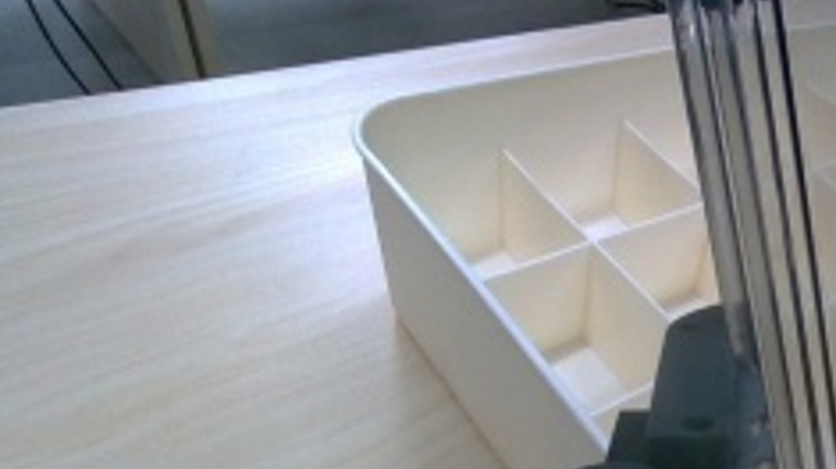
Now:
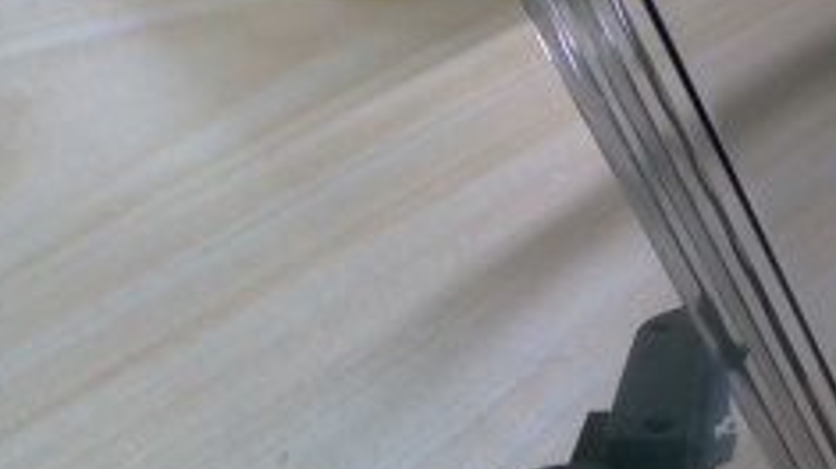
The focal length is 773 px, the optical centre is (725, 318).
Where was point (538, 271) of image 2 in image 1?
out of view
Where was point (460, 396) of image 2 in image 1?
out of view
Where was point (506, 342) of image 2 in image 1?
out of view
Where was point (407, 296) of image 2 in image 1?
out of view
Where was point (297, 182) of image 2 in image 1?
out of view
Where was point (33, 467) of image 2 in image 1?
out of view
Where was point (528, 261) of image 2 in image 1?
out of view
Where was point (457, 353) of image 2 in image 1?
out of view
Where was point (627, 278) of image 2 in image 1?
out of view
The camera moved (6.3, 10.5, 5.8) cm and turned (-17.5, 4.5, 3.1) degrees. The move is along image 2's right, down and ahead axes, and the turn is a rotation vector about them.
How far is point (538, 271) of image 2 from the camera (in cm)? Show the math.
Same point in image 1: out of view, so can't triangulate
Depth ≈ 16.2 cm
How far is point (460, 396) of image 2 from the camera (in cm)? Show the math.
Same point in image 1: out of view, so can't triangulate
Depth ≈ 14.5 cm
